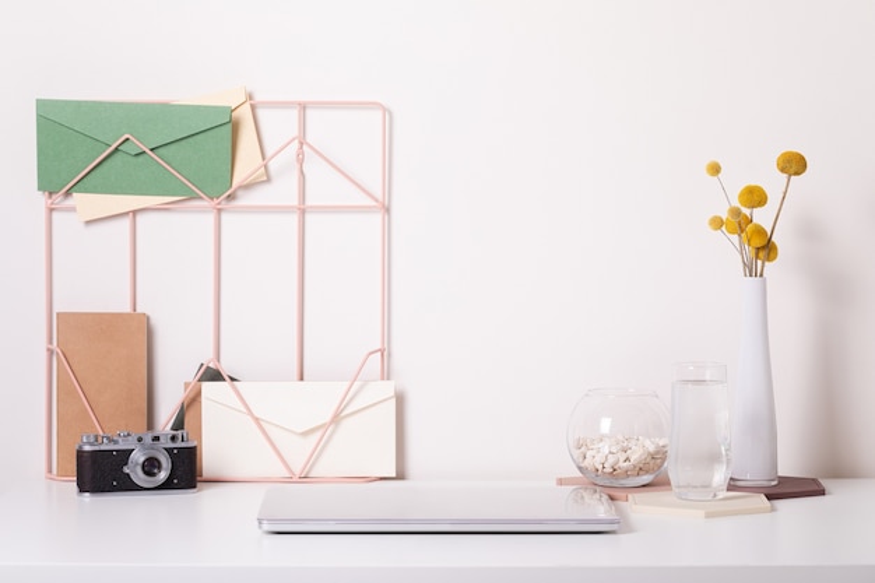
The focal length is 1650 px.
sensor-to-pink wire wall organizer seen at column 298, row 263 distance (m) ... 1.84
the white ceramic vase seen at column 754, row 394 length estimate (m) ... 0.22
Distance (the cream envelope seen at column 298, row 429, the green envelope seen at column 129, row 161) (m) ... 0.36
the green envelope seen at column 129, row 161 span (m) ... 0.22
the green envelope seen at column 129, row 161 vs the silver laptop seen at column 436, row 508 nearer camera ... silver laptop
